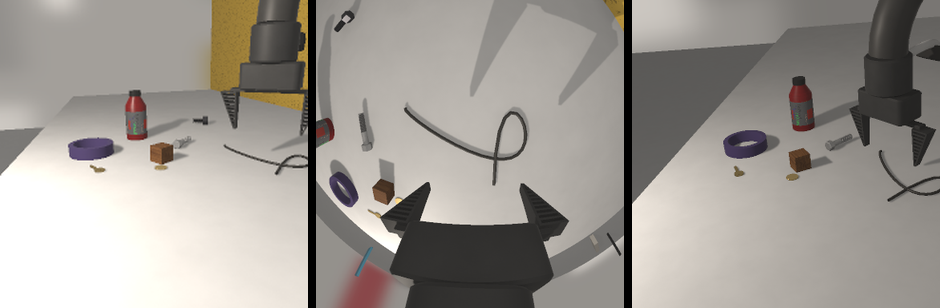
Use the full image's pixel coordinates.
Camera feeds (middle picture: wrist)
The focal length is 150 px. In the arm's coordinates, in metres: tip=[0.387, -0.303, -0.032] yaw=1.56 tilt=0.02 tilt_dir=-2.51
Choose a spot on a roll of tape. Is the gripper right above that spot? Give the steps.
Roll of tape: pixel (347, 185)
Going straight down, the gripper lands at: (476, 162)
Error right in the image ~ -0.301 m
Error up in the image ~ -0.062 m
Image right, in the arm's axes = (cos(yaw), sin(yaw)) = (cos(1.56), sin(1.56)) = (0.011, 1.000)
Image up, in the arm's axes = (-sin(yaw), cos(yaw)) = (-1.000, 0.011)
Move = error right * image right + error up * image up = -0.301 * (0.011, 1.000) + (-0.062) * (-1.000, 0.011) = (0.059, -0.302) m
Target = tip + move = (0.387, -0.303) + (0.059, -0.302) = (0.446, -0.605) m
Length of the move = sqrt(0.059**2 + (-0.302)**2) = 0.308 m
Lined up (within 0.02 m)? 0.308 >= 0.02, so no
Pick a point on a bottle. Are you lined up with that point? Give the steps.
Bottle: pixel (319, 137)
Going straight down, the gripper lands at: (476, 162)
Error right in the image ~ -0.308 m
Error up in the image ~ 0.066 m
Image right, in the arm's axes = (cos(yaw), sin(yaw)) = (cos(1.56), sin(1.56)) = (0.011, 1.000)
Image up, in the arm's axes = (-sin(yaw), cos(yaw)) = (-1.000, 0.011)
Move = error right * image right + error up * image up = -0.308 * (0.011, 1.000) + 0.066 * (-1.000, 0.011) = (-0.069, -0.307) m
Target = tip + move = (0.387, -0.303) + (-0.069, -0.307) = (0.318, -0.610) m
Length of the move = sqrt((-0.069)**2 + (-0.307)**2) = 0.315 m
Lined up (within 0.02 m)? 0.315 >= 0.02, so no
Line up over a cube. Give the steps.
Cube: pixel (384, 192)
Going straight down, the gripper lands at: (476, 162)
Error right in the image ~ -0.164 m
Error up in the image ~ -0.048 m
Image right, in the arm's axes = (cos(yaw), sin(yaw)) = (cos(1.56), sin(1.56)) = (0.011, 1.000)
Image up, in the arm's axes = (-sin(yaw), cos(yaw)) = (-1.000, 0.011)
Move = error right * image right + error up * image up = -0.164 * (0.011, 1.000) + (-0.048) * (-1.000, 0.011) = (0.046, -0.165) m
Target = tip + move = (0.387, -0.303) + (0.046, -0.165) = (0.433, -0.468) m
Length of the move = sqrt(0.046**2 + (-0.165)**2) = 0.171 m
Lined up before the move (within 0.02 m)? 0.171 >= 0.02, so no
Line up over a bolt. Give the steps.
Bolt: pixel (364, 133)
Going straight down, the gripper lands at: (476, 162)
Error right in the image ~ -0.190 m
Error up in the image ~ 0.056 m
Image right, in the arm's axes = (cos(yaw), sin(yaw)) = (cos(1.56), sin(1.56)) = (0.011, 1.000)
Image up, in the arm's axes = (-sin(yaw), cos(yaw)) = (-1.000, 0.011)
Move = error right * image right + error up * image up = -0.190 * (0.011, 1.000) + 0.056 * (-1.000, 0.011) = (-0.058, -0.189) m
Target = tip + move = (0.387, -0.303) + (-0.058, -0.189) = (0.329, -0.492) m
Length of the move = sqrt((-0.058)**2 + (-0.189)**2) = 0.198 m
Lined up before the move (within 0.02 m)? 0.198 >= 0.02, so no
